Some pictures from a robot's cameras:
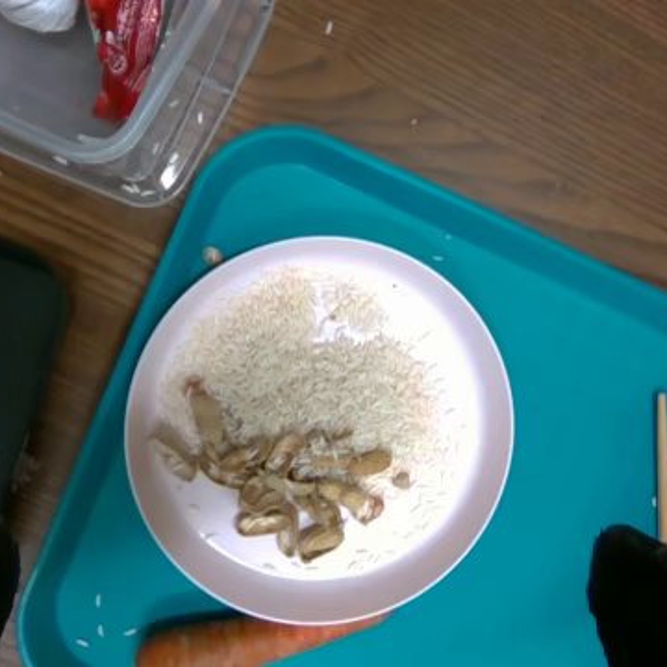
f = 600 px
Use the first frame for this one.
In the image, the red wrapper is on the left.
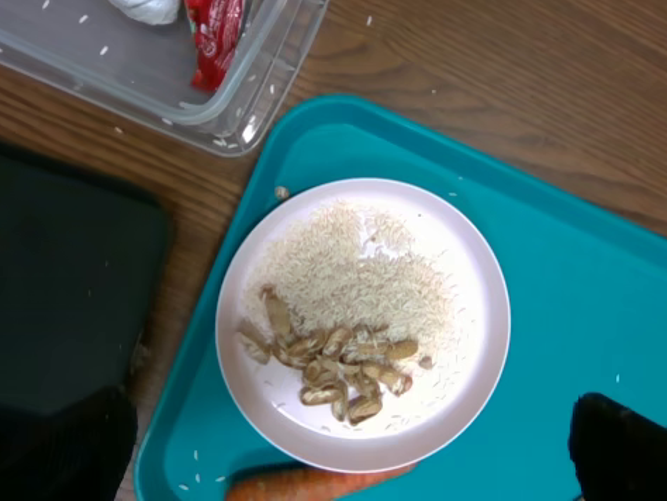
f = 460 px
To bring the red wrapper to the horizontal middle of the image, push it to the right.
